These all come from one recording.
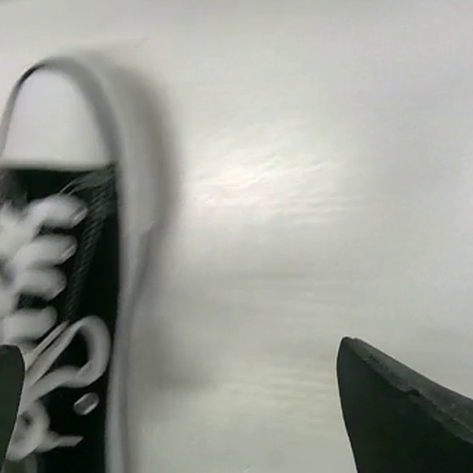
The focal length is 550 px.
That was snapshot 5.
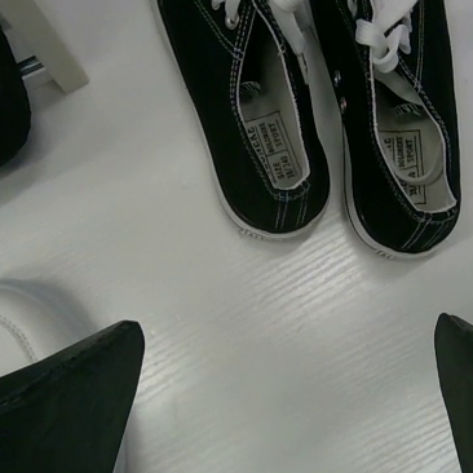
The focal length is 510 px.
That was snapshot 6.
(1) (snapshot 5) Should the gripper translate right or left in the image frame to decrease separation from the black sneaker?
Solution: left
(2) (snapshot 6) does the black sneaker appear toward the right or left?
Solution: right
